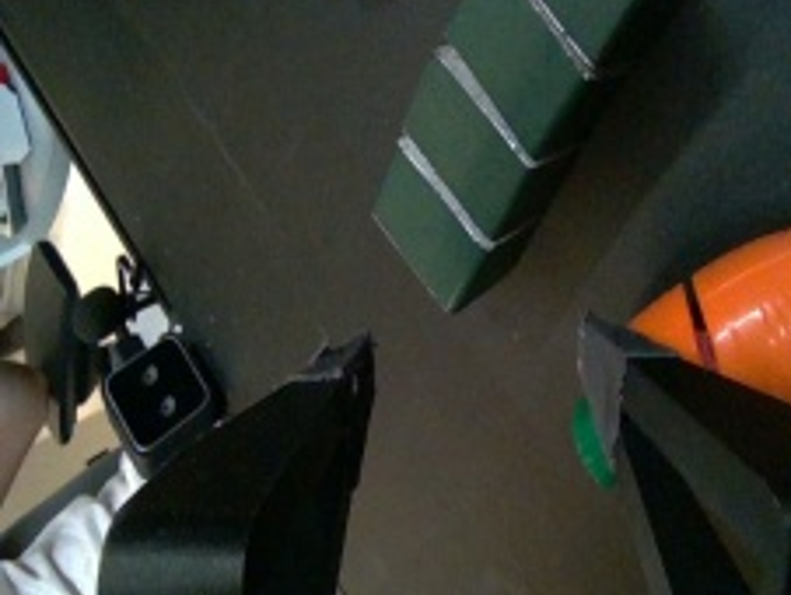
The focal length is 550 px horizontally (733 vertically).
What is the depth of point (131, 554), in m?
0.071
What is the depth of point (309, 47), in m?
0.230
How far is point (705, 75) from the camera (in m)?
0.142
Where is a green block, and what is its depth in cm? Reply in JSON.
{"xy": [453, 120], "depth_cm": 14.7}
